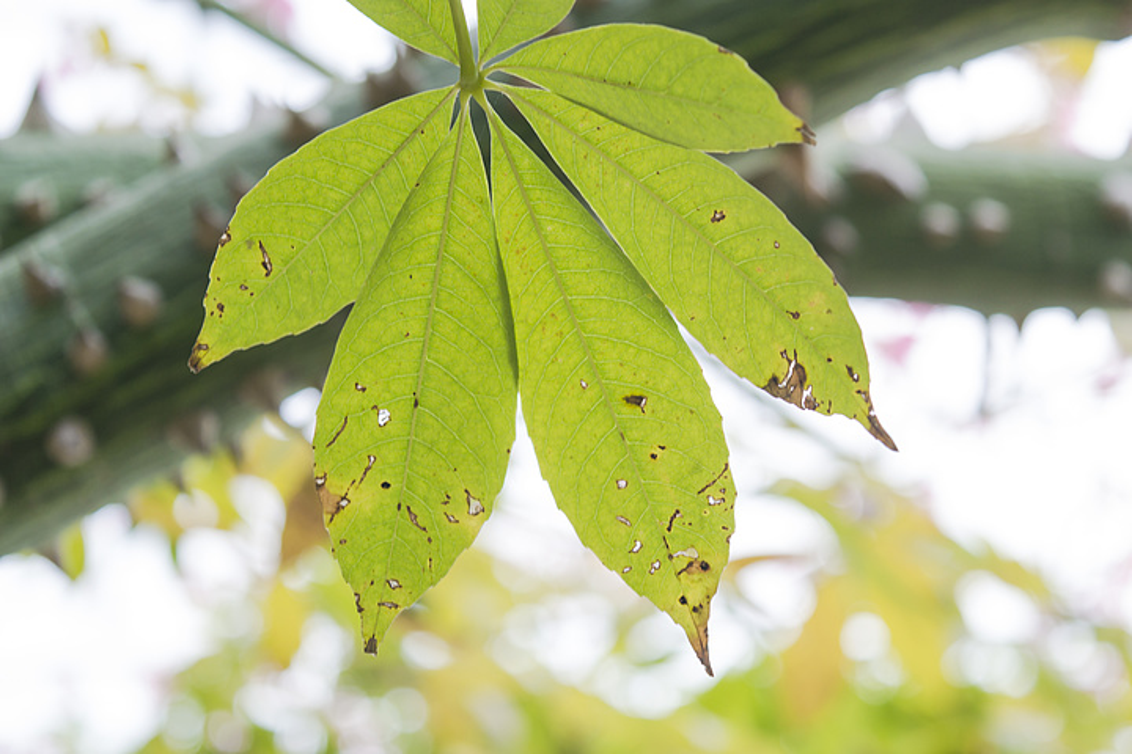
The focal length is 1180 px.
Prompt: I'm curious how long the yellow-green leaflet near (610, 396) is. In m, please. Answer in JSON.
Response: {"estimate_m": 0.113}

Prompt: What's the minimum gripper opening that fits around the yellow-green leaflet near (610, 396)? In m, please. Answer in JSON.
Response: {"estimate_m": 0.034}

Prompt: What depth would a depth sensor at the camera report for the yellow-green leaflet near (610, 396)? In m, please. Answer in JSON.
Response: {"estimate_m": 0.226}

